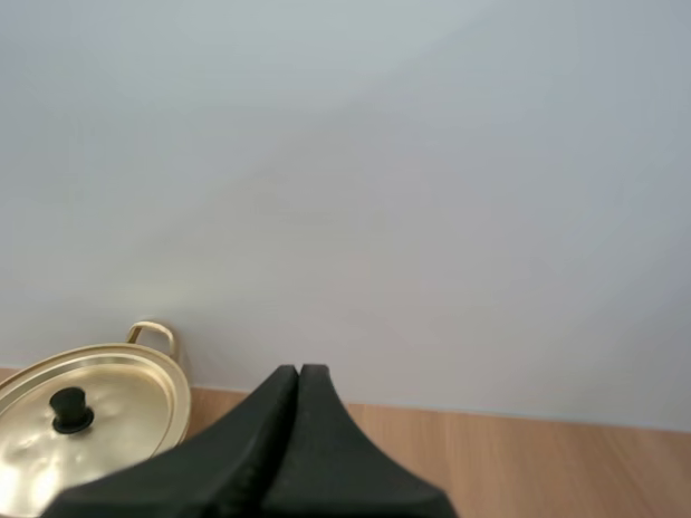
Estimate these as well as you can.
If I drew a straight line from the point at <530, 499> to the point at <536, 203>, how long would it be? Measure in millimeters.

Roughly 262 millimeters.

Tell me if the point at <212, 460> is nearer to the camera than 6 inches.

Yes.

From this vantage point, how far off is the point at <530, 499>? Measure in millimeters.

That's 375 millimeters.

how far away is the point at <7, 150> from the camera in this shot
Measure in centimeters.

Approximately 33.2 centimeters.

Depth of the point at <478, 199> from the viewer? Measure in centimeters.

Approximately 32.6 centimeters.

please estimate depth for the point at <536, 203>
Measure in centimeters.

Maybe 32.4 centimeters.

